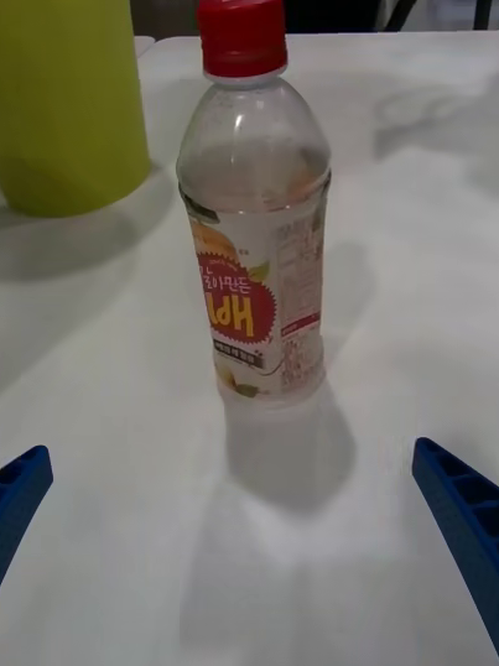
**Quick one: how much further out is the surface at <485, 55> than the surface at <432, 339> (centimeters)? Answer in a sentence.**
It's 33 centimetres deeper.

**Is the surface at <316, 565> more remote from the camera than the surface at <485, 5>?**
No.

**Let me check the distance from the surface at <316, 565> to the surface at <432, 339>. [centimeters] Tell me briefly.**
About 16 centimetres.

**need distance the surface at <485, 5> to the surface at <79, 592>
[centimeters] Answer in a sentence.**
I get 153 centimetres.

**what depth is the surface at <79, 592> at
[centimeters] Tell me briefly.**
Roughly 23 centimetres from the viewpoint.

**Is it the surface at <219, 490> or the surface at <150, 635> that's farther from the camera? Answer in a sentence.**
The surface at <219, 490>, it's more distant.

